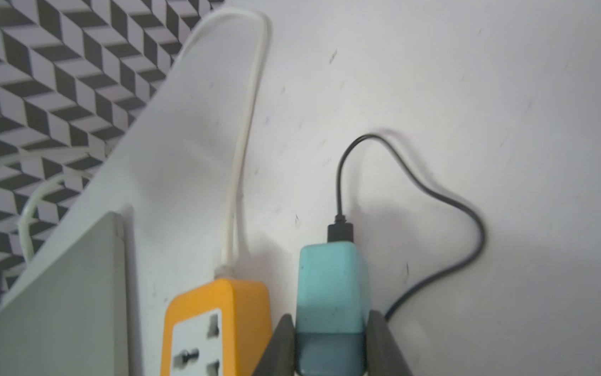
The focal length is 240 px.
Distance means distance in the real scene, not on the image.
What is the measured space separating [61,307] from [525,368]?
336 millimetres

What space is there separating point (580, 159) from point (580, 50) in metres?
0.06

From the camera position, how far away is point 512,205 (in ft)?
0.35

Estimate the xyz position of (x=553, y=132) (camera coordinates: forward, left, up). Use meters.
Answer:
(0.111, -0.125, 0.026)

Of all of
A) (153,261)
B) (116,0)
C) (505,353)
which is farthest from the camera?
(116,0)

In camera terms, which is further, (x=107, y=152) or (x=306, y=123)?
(x=107, y=152)

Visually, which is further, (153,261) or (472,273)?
(153,261)

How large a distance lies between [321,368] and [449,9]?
231 millimetres

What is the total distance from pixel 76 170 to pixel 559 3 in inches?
20.60

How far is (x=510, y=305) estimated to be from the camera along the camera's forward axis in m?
0.10

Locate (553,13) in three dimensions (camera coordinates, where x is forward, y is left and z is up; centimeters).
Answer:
(13.6, -15.2, 9.8)

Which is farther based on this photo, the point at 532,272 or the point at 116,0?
the point at 116,0

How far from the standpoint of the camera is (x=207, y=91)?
28.8cm

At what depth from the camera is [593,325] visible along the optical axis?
8.2 centimetres

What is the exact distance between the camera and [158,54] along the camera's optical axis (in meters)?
0.38

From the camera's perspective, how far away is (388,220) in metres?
0.13

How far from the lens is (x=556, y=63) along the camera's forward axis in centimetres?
12.3

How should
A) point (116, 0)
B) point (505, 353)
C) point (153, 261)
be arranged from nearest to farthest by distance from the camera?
point (505, 353), point (153, 261), point (116, 0)

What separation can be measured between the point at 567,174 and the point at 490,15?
11.6cm

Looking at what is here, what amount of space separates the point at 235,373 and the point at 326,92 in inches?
7.15

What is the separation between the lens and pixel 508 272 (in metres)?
0.10

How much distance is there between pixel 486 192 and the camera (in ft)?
0.38

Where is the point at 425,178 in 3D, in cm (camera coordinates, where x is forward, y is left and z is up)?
(13.1, -7.1, 0.5)
